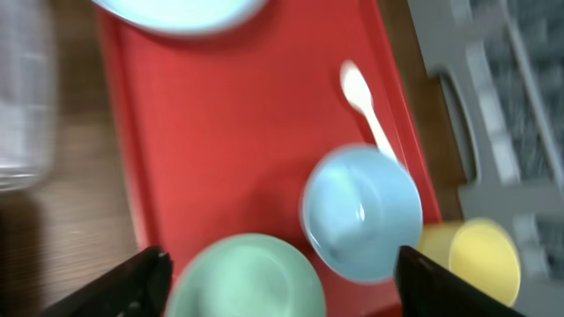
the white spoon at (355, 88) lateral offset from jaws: Right by 0.082m
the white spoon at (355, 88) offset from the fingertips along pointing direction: 0.253m
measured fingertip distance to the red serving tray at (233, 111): 0.216m
